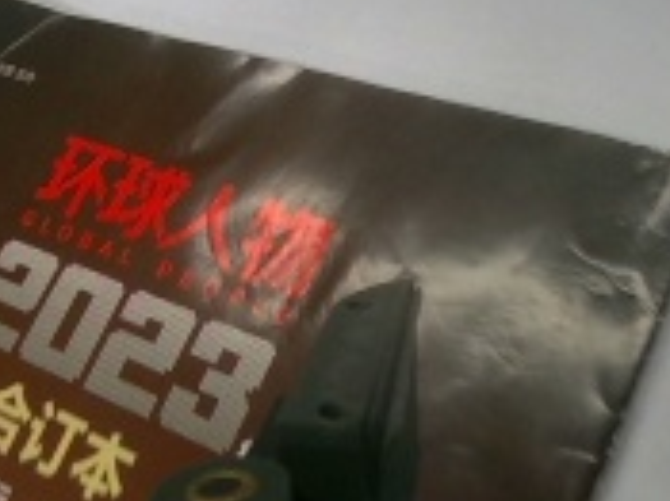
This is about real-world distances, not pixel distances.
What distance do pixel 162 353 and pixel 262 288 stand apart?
25 millimetres

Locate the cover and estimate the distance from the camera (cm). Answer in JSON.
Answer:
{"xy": [572, 334], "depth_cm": 14.3}

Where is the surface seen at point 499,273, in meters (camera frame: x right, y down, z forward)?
(0.031, 0.004, 0.153)

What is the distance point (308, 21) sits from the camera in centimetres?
19.8

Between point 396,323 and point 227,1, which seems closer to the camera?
point 396,323

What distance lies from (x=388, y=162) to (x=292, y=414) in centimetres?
10.5

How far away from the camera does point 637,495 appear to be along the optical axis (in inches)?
5.02

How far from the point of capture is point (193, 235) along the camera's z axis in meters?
0.187

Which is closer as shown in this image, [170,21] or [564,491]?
[564,491]

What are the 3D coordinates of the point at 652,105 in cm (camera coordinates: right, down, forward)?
(6.1, -2.8, 15.3)

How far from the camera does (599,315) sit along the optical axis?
0.465ft

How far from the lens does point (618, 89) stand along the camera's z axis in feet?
0.516

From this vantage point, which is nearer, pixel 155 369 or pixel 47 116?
pixel 155 369

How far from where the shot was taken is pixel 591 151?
0.508 ft

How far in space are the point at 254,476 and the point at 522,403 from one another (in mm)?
81

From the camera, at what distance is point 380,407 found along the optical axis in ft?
0.250

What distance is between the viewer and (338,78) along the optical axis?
187mm
